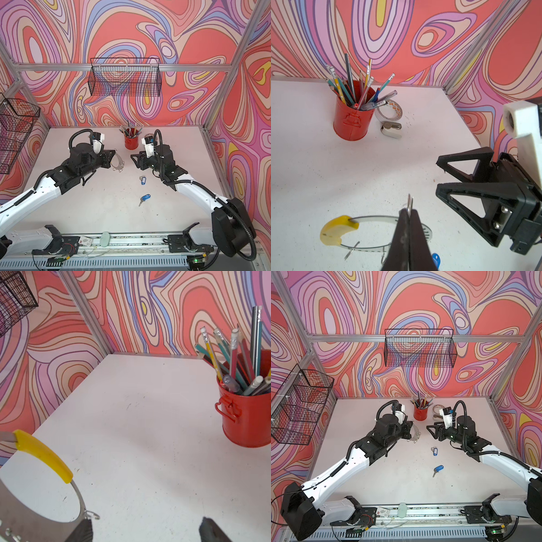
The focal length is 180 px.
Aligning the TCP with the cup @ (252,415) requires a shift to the right.
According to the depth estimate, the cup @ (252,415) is ten inches from the camera.
